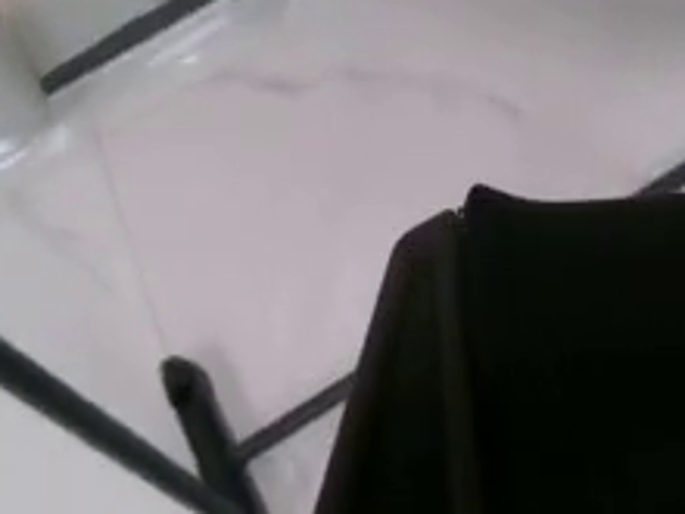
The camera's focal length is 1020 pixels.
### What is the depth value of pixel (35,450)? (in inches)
Roughly 41.7 inches from the viewpoint.

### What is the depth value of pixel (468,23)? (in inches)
Roughly 45.2 inches from the viewpoint.

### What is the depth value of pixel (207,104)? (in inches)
Roughly 48.4 inches from the viewpoint.

